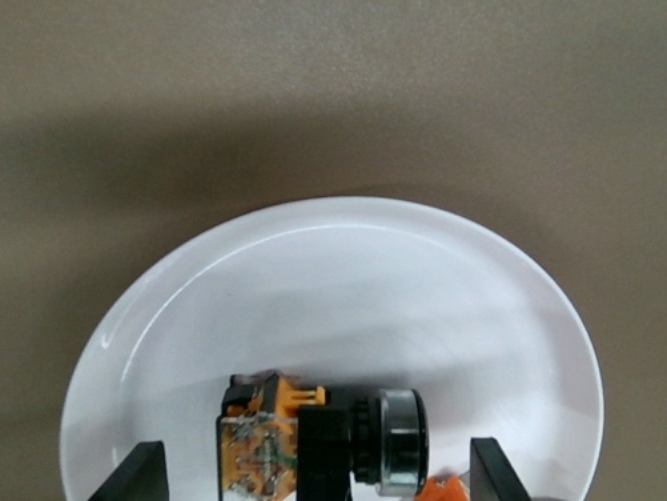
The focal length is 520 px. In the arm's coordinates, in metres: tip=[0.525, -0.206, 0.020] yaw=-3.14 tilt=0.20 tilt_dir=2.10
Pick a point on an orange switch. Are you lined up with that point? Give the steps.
Orange switch: pixel (322, 453)
Going straight down, the gripper lands at: (317, 444)
Error right in the picture ≈ 0.002 m
Error up in the picture ≈ -0.003 m
Picture right, in the arm's axes = (cos(yaw), sin(yaw)) = (cos(-3.14), sin(-3.14)) = (-1.000, -0.002)
Picture up, in the arm's axes = (-sin(yaw), cos(yaw)) = (0.002, -1.000)
Move = error right × picture right + error up × picture up = 0.002 × (-1.000, -0.002) + (-0.003) × (0.002, -1.000) = (-0.002, 0.003) m
New position = tip + move = (0.525, -0.206) + (-0.002, 0.003) = (0.523, -0.203) m
Length of the move = √((-0.002)² + 0.003²) = 0.004 m
Lined up (within 0.02 m)? 0.004 < 0.02, so yes
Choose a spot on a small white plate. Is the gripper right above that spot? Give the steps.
Small white plate: pixel (322, 273)
Going straight down, the gripper lands at: (317, 444)
Error right in the picture ≈ 0.005 m
Error up in the picture ≈ 0.051 m
Picture right, in the arm's axes = (cos(yaw), sin(yaw)) = (cos(-3.14), sin(-3.14)) = (-1.000, -0.002)
Picture up, in the arm's axes = (-sin(yaw), cos(yaw)) = (0.002, -1.000)
Move = error right × picture right + error up × picture up = 0.005 × (-1.000, -0.002) + 0.051 × (0.002, -1.000) = (-0.005, -0.051) m
New position = tip + move = (0.525, -0.206) + (-0.005, -0.051) = (0.520, -0.257) m
Length of the move = √((-0.005)² + (-0.051)²) = 0.051 m
Lined up (within 0.02 m)? 0.051 ≥ 0.02, so no
